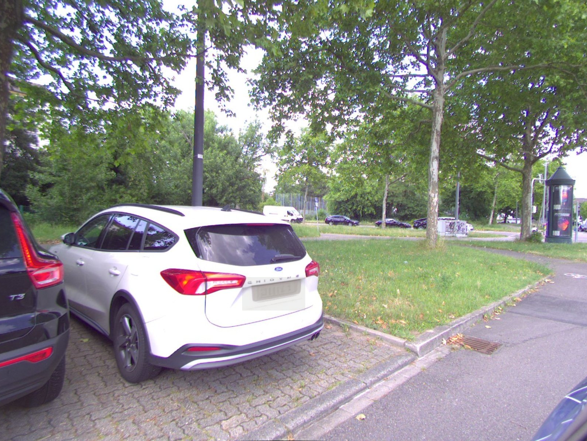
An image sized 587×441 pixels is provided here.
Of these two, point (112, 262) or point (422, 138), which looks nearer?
point (112, 262)

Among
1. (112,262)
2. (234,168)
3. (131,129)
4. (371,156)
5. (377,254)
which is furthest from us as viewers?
(234,168)

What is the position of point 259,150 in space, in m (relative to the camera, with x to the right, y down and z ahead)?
(-2.60, -5.20, 27.95)

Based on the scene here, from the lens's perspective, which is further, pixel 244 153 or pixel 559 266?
pixel 244 153

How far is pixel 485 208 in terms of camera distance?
65168 millimetres

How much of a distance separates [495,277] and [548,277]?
2027 millimetres

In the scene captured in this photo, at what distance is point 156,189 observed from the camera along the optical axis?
22.9 metres

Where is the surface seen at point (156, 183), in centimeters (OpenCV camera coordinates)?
(-899, -234, 2357)

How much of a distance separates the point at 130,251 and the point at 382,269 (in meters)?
6.22

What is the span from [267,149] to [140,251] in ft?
80.5

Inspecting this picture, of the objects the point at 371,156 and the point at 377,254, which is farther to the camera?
the point at 371,156

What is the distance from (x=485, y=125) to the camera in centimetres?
1934

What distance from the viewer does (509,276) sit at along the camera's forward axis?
8.21 m

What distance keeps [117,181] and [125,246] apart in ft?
68.6

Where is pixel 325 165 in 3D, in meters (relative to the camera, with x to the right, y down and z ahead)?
(3.76, -6.30, 43.79)

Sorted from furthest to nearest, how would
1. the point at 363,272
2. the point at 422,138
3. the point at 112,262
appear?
the point at 422,138 > the point at 363,272 > the point at 112,262

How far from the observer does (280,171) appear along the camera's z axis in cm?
4605

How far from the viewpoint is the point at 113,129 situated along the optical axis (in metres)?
12.9

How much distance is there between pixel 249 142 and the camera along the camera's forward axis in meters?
27.2

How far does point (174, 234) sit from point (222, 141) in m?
25.3

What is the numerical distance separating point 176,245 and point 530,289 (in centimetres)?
774

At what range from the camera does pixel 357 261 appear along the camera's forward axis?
30.8 feet

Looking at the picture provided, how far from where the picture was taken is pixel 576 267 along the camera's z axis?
1107cm
